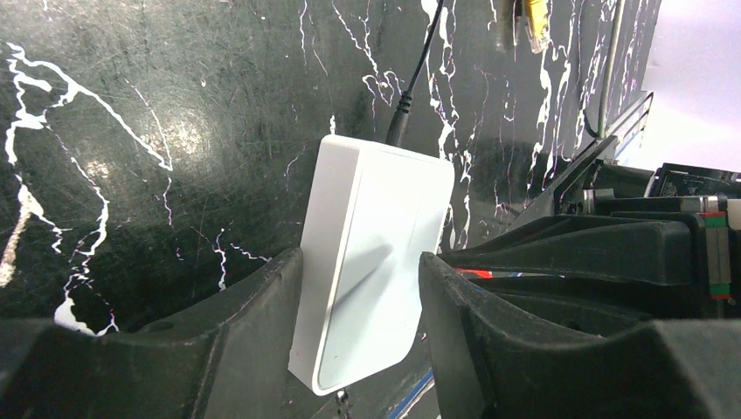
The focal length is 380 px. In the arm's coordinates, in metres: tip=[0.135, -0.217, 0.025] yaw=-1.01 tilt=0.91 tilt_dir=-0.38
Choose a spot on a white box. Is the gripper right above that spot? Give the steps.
White box: pixel (382, 187)
Going straight down, the gripper lands at: (357, 257)
Gap right in the image ≈ 0.009 m
Gap up in the image ≈ 0.028 m
Image right, in the arm's axes = (cos(yaw), sin(yaw)) = (cos(-1.01), sin(-1.01)) = (0.532, -0.847)
Image up, in the arm's axes = (-sin(yaw), cos(yaw)) = (0.847, 0.532)
Move = gap right × image right + gap up × image up = 0.009 × (0.532, -0.847) + 0.028 × (0.847, 0.532) = (0.029, 0.007) m
Goal = tip + move = (0.135, -0.217) + (0.029, 0.007) = (0.164, -0.210) m
Length of the move = √(0.029² + 0.007²) = 0.030 m
Lined up (within 0.02 m)? 0.030 ≥ 0.02, so no
